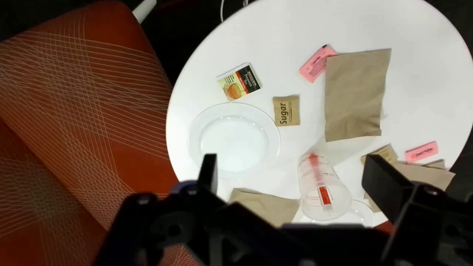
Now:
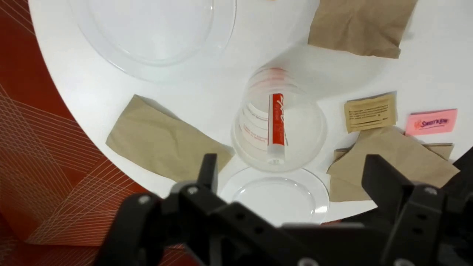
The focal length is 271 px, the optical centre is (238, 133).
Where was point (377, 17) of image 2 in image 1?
[362, 115]
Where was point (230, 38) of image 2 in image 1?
[280, 147]
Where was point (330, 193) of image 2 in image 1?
[371, 207]
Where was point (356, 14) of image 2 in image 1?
[348, 118]
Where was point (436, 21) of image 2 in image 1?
[398, 105]
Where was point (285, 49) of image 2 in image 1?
[313, 143]
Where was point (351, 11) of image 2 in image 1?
[345, 117]
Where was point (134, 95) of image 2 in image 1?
[233, 188]
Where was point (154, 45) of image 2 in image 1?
[239, 162]
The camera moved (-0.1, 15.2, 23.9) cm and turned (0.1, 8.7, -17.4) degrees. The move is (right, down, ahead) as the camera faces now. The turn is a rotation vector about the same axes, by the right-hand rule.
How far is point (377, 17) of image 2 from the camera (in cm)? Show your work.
Same point in image 1: (362, 115)
Lens distortion: small
With the camera's turn undone = (362, 115) rotated by (-0.1, -8.7, 17.4) degrees = (315, 146)
Disparity in y = 146 - 17 = 129 px
Pixels from centre = 146 - 133 = 13 px
Depth = (focal length * move down - pixels from centre * move ahead) / disparity = (271 * 15.2 - 13 * 23.9) / 129 = (4119.2 - 310.7) / 129 = 3808.5 / 129 = 29.5 cm
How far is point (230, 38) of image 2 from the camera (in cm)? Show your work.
Same point in image 1: (280, 147)
Lens distortion: small
With the camera's turn undone = (280, 147) rotated by (-0.1, -8.7, 17.4) degrees = (233, 153)
Disparity in y = 153 - 38 = 115 px
Pixels from centre = 153 - 133 = 20 px
Depth = (focal length * move down - pixels from centre * move ahead) / disparity = (271 * 15.2 - 20 * 23.9) / 115 = (4119.2 - 478) / 115 = 3641.2 / 115 = 31.7 cm
